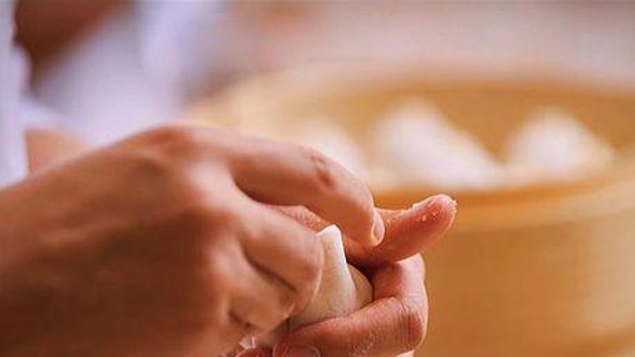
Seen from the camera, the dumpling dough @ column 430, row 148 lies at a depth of 26 in.
